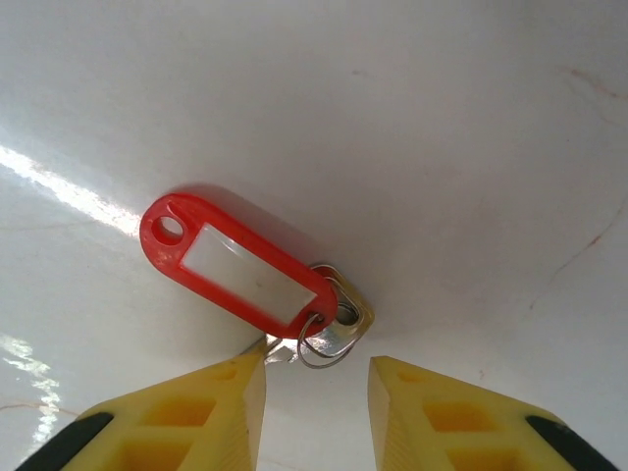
(1) How far does the camera sit from the red plastic tag seen at x=238, y=268, in metres? Round it. Answer in a sentence.
Solution: Its depth is about 0.09 meters.
(2) Please give distance of the red plastic tag seen at x=238, y=268 from the loose key seen at x=345, y=322. In metres, please. Round it. Tell me briefly.
Solution: About 0.03 meters, straight-line.
(3) What's the z-distance of the loose key seen at x=345, y=322 from the camera, in metres? Round it. Tell me briefly.
Solution: Roughly 0.10 meters.
(4) How far does pixel x=307, y=102 sit from pixel x=474, y=27, in metres? Round it. Tell me briefly.
Solution: roughly 0.04 meters
(5) Find out if pixel x=353, y=153 is farther than 0.1 meters from the camera
True or false?
Solution: False
(6) How far away from the viewer does pixel x=81, y=168 sit, in metres? Round it. Tell me briefly.
Solution: About 0.08 meters.
(7) Looking at this photo, what's the depth of pixel x=429, y=190, in metres? Round it. Tell me briefly.
Solution: Depth: 0.09 meters.
